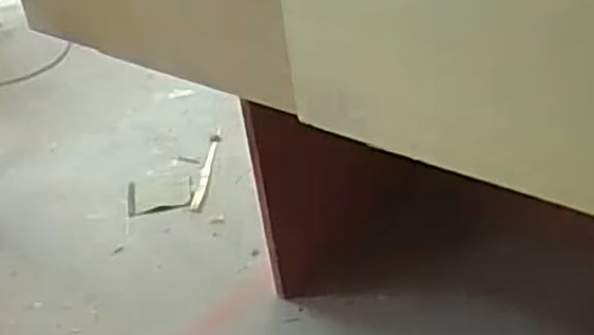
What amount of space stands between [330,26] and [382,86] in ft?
0.229

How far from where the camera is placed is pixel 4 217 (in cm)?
138.8

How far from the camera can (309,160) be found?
3.758ft

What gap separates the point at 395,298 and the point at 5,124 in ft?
3.853

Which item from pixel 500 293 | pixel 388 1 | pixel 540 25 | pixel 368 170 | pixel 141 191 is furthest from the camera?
pixel 141 191

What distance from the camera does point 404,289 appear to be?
1084 millimetres

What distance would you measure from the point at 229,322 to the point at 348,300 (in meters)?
0.189

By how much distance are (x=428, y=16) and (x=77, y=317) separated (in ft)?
2.684

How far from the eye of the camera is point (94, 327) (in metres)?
1.121

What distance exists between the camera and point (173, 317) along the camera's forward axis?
3.701 ft

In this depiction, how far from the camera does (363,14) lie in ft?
1.992

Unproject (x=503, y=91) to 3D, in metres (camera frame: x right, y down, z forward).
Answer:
(0.162, -0.059, 0.553)

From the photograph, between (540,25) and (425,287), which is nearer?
(540,25)

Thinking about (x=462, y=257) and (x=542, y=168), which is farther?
(x=462, y=257)

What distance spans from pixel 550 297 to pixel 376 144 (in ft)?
1.636

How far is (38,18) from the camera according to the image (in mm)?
949

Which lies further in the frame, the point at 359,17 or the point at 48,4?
the point at 48,4

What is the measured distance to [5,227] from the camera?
4.467ft

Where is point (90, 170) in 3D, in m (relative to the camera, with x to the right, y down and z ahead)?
(-0.439, 0.007, 1.511)

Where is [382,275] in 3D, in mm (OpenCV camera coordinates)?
(133, 168, 1104)

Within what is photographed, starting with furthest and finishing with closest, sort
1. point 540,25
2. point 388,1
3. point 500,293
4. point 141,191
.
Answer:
point 141,191
point 500,293
point 388,1
point 540,25

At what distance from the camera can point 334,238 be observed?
1129 mm

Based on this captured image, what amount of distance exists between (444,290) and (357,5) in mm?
582
